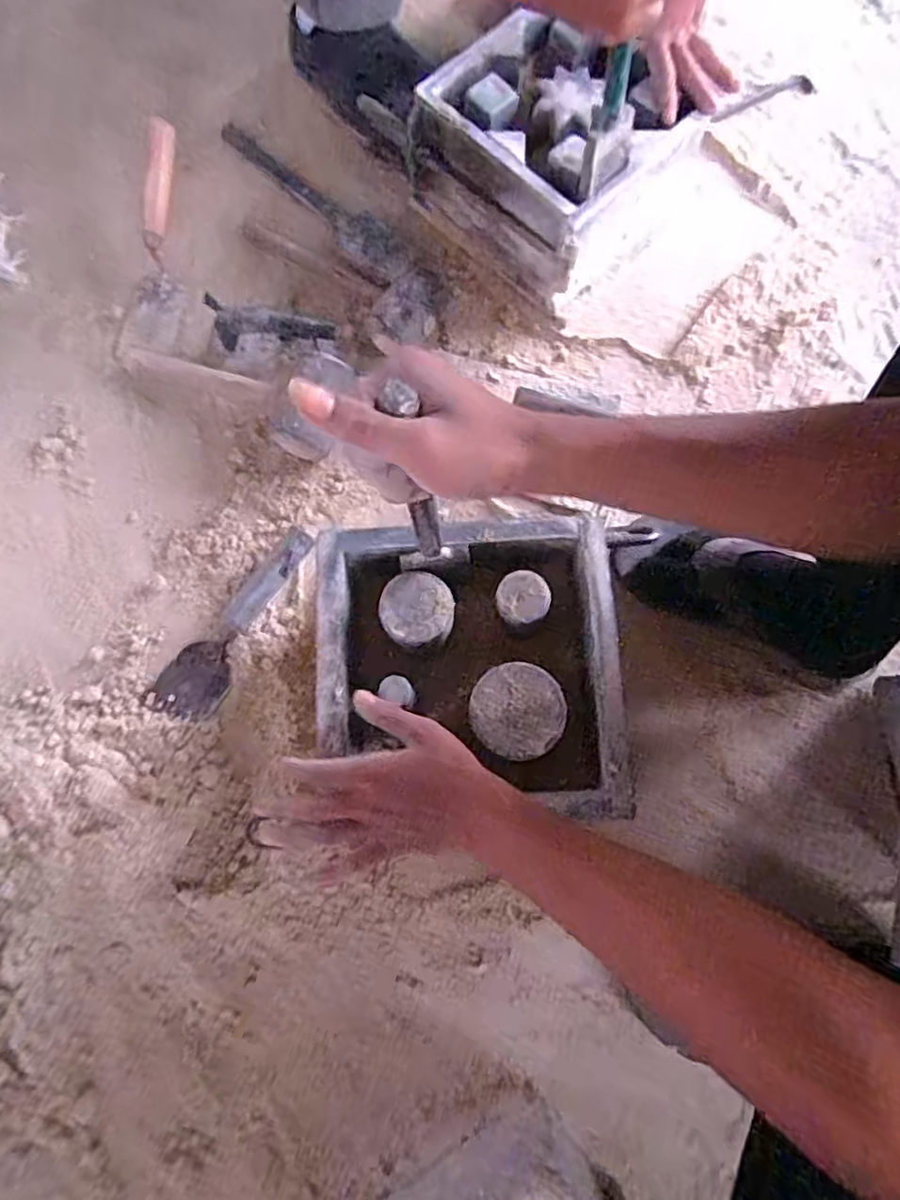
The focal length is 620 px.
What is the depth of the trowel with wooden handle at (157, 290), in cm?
71.4
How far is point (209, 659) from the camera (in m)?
0.59
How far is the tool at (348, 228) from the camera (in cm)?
74.8
